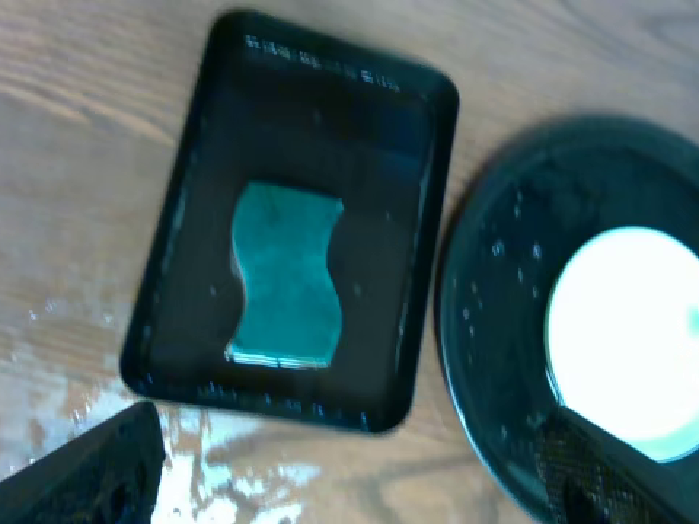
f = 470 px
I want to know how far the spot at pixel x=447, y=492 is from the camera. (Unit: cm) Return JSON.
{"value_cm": 35.1}
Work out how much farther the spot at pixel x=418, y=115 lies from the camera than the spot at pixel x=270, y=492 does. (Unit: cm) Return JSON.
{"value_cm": 5.9}
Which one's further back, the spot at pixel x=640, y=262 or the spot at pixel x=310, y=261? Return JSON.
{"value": "spot at pixel x=640, y=262"}
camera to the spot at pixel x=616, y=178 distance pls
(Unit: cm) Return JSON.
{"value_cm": 41.9}
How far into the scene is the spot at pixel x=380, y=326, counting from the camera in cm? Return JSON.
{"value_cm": 35.4}
